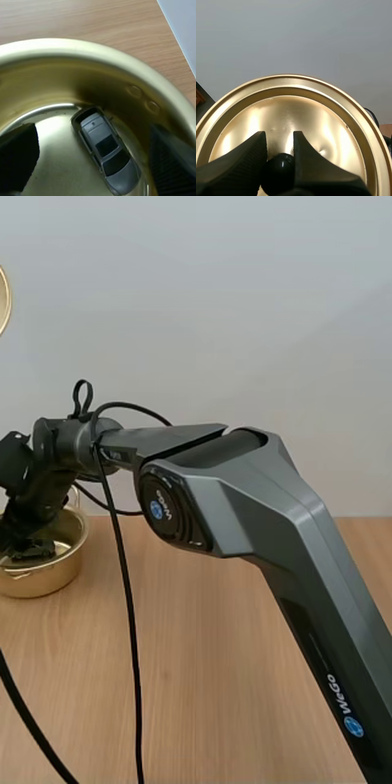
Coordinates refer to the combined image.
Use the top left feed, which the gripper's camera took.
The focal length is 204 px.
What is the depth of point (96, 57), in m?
0.10
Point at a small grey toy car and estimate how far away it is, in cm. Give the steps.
Location: (107, 150)
Endpoints: (92, 158), (122, 141)
Size in the image = √((122 − 92)² + (158 − 141)²) = 34 px
True size ≈ 2.3 cm
Distance = focal length × true size ÷ size in the image = 204 × 2.3 ÷ 34 = 13.8 cm
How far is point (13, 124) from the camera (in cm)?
14.9
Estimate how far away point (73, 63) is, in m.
0.11
